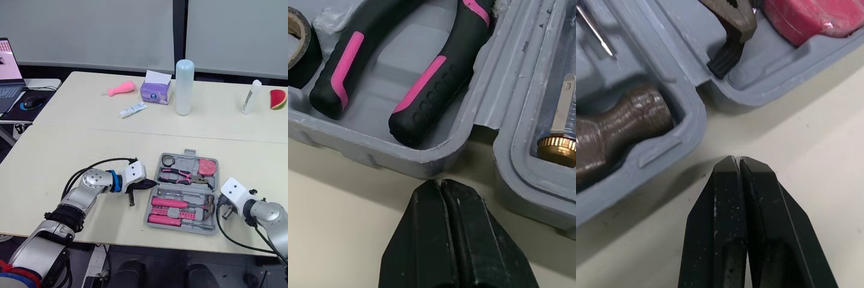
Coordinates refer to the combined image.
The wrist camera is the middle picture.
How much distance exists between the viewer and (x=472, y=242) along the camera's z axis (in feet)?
0.211

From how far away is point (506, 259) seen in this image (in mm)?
63

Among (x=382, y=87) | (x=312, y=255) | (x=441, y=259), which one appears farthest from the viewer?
(x=382, y=87)

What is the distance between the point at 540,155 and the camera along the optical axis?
0.093m

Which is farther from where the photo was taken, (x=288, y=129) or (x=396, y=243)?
(x=288, y=129)

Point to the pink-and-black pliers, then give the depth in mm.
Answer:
[439,81], 101 mm

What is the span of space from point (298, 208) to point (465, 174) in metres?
0.057

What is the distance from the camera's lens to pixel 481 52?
0.110 m

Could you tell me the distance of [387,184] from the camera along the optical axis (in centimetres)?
10.0

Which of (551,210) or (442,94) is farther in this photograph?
(442,94)

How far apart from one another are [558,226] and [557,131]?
0.028m

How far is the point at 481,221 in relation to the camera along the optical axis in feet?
0.239

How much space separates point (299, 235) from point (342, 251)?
0.016 m

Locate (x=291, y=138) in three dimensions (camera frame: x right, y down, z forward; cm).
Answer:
(-5.2, -0.2, 10.8)

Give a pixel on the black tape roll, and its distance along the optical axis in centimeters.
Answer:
[290,41], 12.4 centimeters

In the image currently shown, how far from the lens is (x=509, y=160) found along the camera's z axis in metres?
0.082

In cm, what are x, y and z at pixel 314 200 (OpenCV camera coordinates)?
(-3.9, 1.9, 9.8)

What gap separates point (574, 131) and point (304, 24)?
108 mm

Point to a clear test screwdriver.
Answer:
[574,89]

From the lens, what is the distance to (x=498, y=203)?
3.89 inches
